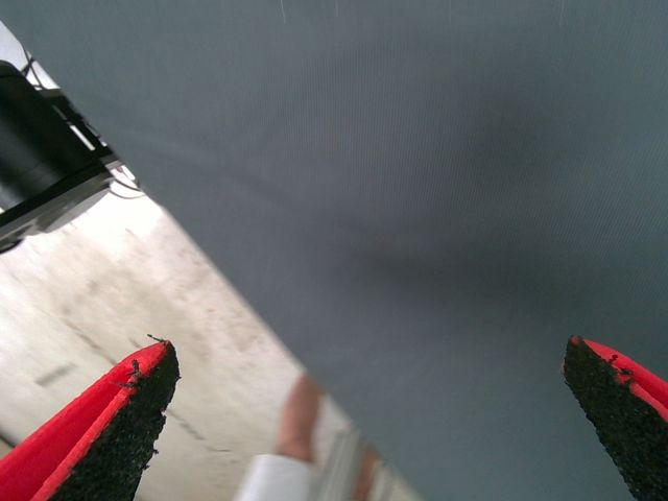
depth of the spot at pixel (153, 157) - 22.0cm.
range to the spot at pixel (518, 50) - 14.5cm.
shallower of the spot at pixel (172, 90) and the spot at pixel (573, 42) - The spot at pixel (573, 42).
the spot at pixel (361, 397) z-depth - 28.5cm.
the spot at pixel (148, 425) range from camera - 8.2cm.
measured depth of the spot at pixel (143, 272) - 155.9cm.
